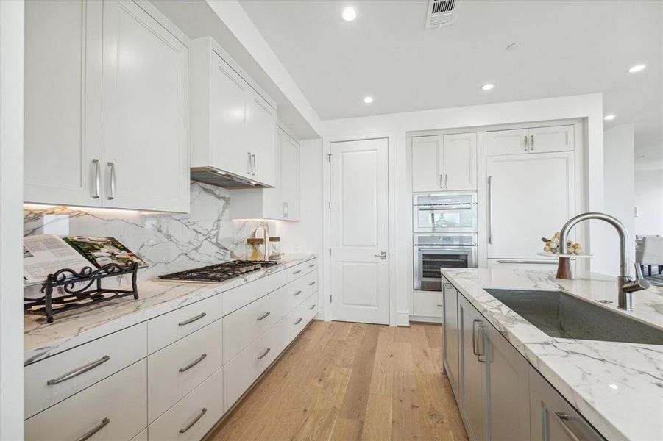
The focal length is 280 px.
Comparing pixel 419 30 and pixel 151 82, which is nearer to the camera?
pixel 151 82

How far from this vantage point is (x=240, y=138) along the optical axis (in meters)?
2.18

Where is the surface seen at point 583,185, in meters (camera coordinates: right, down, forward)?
(2.93, -0.41, 3.22)

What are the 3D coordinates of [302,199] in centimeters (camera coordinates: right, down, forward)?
(-41, -29, 387)

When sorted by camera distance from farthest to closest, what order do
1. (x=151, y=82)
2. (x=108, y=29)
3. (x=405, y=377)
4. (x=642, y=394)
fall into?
(x=405, y=377) → (x=151, y=82) → (x=108, y=29) → (x=642, y=394)

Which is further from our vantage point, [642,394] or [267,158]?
[267,158]

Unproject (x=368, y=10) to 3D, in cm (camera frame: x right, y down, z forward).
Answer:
(26, -146, 193)

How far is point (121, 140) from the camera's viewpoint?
1.37m

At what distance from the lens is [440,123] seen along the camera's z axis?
3.46 meters

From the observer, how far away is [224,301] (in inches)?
66.2

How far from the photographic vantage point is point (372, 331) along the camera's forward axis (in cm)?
334

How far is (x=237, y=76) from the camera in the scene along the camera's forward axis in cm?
213

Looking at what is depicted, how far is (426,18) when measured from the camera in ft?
6.54

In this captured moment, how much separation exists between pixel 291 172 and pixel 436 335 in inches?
104

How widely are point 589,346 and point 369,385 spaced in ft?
5.73

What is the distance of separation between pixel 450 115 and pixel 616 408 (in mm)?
3488

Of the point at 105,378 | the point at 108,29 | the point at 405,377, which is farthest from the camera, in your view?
the point at 405,377

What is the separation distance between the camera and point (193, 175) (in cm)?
210

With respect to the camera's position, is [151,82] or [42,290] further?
[151,82]

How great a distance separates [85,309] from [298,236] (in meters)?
2.74

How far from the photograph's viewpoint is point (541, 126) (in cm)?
332

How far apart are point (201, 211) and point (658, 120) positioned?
604cm

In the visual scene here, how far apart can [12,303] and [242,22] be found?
2.03 metres
